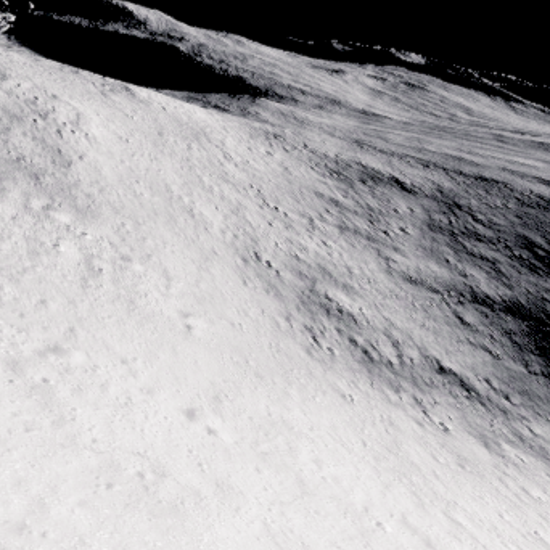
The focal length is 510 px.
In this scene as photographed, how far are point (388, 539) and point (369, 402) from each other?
40.3 ft

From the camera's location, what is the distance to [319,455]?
791 inches

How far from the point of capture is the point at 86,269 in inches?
1031

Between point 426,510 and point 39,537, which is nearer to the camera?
point 39,537

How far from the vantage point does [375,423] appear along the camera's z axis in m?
25.8

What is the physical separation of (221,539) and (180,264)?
21.1 m

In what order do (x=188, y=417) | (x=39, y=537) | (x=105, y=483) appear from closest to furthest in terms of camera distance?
(x=39, y=537) < (x=105, y=483) < (x=188, y=417)

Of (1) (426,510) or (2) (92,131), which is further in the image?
(2) (92,131)

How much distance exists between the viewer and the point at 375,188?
212 feet

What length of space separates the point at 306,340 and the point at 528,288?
28.2m

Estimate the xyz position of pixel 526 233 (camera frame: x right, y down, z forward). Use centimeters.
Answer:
(3156, -511, 5975)

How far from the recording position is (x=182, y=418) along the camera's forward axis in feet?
59.2

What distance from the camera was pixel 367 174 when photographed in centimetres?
6978

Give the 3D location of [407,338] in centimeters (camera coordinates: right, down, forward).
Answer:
(964, 452, 3594)

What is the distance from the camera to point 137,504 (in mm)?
12569

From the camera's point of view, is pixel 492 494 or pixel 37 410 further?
pixel 492 494

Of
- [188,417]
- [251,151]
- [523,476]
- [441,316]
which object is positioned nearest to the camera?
[188,417]

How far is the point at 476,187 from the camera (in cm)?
7469

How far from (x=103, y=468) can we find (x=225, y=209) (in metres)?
30.3

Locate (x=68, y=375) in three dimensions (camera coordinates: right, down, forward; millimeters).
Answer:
(-6176, 3059, 17549)

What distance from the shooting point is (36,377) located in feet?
54.4

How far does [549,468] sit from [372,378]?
436 inches

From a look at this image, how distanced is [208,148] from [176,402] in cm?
3848
